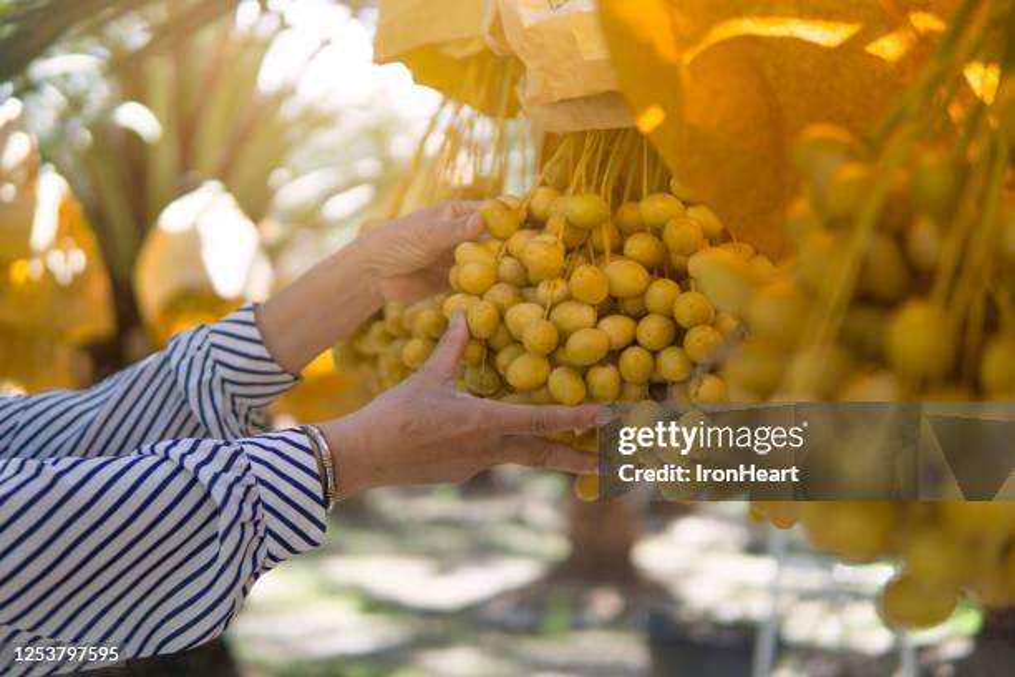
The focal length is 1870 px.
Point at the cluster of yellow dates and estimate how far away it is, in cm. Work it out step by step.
Location: (579, 299)
Opposite edges: (337, 349), (768, 263)
Size in pixels = √((768 - 337)² + (349 - 263)²) = 439 px
Actual size ≈ 27.6 cm
Depth = focal length · actual size / size in pixels = 1870 · 27.6 / 439 = 117.6 cm
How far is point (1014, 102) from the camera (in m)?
0.923
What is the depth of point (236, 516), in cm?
122.9
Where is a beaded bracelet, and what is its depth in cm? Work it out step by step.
Location: (324, 465)
Opposite edges: (314, 425), (334, 506)
Size in pixels = √((334 - 314)² + (506 - 425)²) = 83 px
Actual size ≈ 5.7 cm
Depth = focal length · actual size / size in pixels = 1870 · 5.7 / 83 = 128.4 cm
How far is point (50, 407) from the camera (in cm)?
154.3
